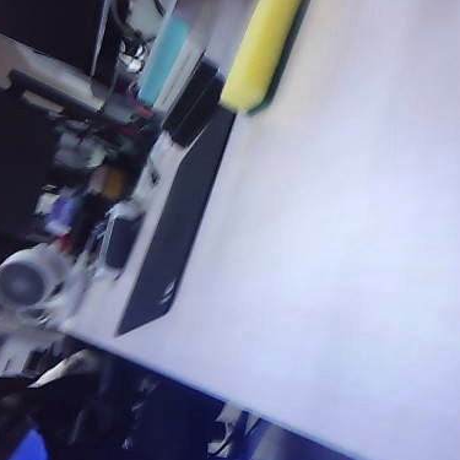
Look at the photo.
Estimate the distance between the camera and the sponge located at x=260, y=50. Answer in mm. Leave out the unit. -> 457
